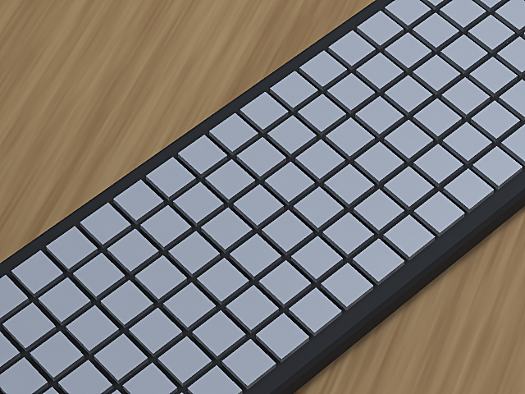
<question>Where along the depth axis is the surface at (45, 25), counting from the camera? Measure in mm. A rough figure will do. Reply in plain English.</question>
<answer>The depth is 807 mm.</answer>
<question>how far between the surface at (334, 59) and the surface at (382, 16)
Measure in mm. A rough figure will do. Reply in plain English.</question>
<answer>approx 37 mm</answer>
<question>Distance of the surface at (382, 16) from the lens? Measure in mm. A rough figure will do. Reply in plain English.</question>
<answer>Its depth is about 789 mm.</answer>
